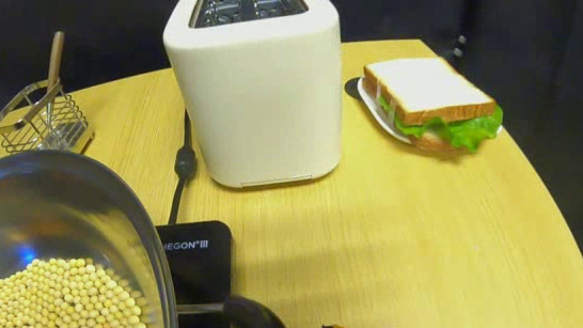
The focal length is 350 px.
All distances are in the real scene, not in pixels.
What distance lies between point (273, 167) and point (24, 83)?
68.0 cm

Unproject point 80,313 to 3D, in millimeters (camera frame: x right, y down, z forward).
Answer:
(-130, 107, 169)

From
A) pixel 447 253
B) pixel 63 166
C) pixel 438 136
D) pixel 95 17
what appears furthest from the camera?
pixel 95 17

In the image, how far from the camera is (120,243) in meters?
0.181

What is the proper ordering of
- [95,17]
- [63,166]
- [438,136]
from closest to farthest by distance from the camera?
[63,166]
[438,136]
[95,17]

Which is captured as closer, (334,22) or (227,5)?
(334,22)

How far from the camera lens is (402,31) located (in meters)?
0.684

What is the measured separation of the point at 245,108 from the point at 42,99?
0.843 feet

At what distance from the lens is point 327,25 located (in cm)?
20.2

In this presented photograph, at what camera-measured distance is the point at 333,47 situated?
0.704 ft

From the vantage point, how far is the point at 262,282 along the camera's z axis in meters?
0.235

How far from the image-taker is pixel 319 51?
21.1cm

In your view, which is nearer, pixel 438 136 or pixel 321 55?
pixel 321 55

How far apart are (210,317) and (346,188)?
0.558 ft

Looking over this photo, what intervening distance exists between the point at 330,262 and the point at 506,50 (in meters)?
0.689

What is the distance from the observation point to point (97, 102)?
1.535 ft

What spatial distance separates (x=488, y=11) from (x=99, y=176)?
0.807m

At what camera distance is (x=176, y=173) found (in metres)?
0.335

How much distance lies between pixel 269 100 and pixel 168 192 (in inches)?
6.11

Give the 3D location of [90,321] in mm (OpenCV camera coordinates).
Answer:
(-121, 110, 165)

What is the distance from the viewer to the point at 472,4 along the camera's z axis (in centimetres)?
63.0

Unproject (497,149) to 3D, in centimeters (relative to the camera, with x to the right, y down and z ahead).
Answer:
(21.2, -2.1, 30.7)
